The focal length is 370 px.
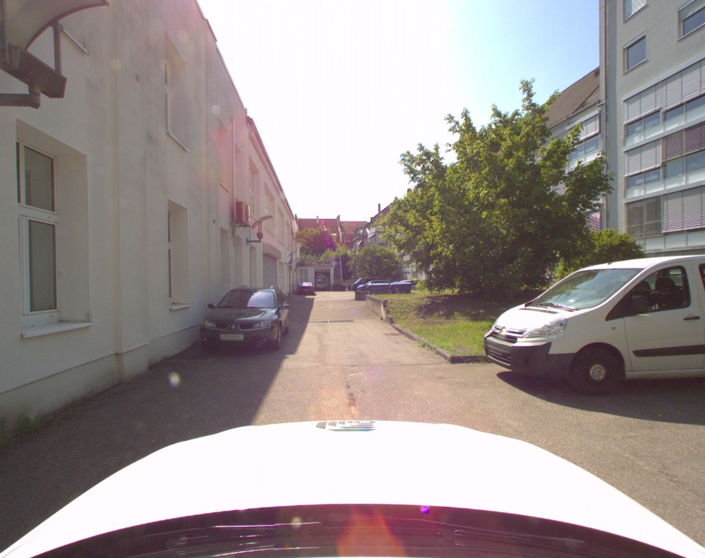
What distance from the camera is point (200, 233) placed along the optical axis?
952 centimetres

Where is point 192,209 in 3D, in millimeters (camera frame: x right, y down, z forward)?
(-4004, -1711, 9000)

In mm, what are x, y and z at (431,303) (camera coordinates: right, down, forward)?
(3028, 950, 14259)

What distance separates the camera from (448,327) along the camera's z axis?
10.6m

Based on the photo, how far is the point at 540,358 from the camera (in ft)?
16.6

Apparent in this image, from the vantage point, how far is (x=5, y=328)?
3.55m

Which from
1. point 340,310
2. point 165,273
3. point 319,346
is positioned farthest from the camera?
point 340,310

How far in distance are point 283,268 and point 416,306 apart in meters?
20.5

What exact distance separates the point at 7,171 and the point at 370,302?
628 inches

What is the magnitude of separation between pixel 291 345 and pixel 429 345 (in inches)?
131

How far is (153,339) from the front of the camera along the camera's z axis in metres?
6.74

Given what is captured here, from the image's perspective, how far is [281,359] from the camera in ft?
23.7

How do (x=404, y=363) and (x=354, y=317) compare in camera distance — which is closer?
(x=404, y=363)

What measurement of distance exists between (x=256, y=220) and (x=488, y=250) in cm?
1127

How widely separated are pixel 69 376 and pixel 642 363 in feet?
24.7

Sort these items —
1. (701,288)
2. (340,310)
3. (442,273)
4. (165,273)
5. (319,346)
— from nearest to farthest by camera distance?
(701,288) → (165,273) → (319,346) → (442,273) → (340,310)

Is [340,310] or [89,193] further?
[340,310]

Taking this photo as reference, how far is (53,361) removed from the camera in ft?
13.7

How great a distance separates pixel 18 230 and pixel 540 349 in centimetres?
638

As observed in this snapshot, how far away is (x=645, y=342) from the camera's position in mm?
5098

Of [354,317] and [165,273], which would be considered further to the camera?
[354,317]

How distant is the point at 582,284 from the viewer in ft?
18.9

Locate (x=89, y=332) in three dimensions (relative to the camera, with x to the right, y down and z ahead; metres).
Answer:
(-3.58, 0.72, 4.84)
